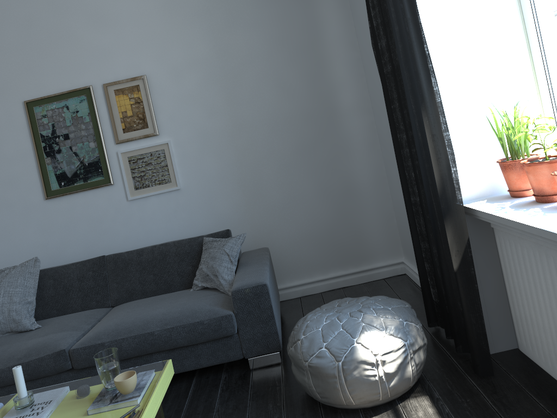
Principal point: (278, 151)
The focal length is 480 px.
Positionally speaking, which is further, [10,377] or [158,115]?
[158,115]

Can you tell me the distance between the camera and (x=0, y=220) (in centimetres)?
388

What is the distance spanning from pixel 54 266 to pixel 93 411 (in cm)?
759

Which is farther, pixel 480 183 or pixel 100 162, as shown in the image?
pixel 100 162

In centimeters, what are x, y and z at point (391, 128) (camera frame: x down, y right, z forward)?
(-13, 65, 274)

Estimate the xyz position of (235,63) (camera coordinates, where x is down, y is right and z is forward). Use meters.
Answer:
(-0.72, -0.35, 3.90)

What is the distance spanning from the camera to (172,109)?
3895mm

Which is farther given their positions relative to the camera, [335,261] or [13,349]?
[335,261]

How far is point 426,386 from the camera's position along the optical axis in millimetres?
2219

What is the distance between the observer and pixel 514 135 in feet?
7.47

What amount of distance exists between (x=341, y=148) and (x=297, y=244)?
2.84 feet

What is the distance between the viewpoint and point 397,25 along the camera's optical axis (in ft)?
7.69

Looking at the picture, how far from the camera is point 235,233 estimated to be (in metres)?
3.91

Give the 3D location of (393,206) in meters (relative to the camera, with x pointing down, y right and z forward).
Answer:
(0.44, 0.94, 3.92)

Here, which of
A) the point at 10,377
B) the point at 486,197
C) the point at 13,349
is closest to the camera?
the point at 486,197

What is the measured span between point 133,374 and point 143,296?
1555 millimetres

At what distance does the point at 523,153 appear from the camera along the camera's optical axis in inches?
86.0

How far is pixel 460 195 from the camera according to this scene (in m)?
2.14

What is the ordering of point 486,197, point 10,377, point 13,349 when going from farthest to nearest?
1. point 13,349
2. point 10,377
3. point 486,197

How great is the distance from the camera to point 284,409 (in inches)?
90.3

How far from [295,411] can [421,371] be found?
62cm

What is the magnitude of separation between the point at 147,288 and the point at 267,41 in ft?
6.94

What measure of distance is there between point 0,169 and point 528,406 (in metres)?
3.90
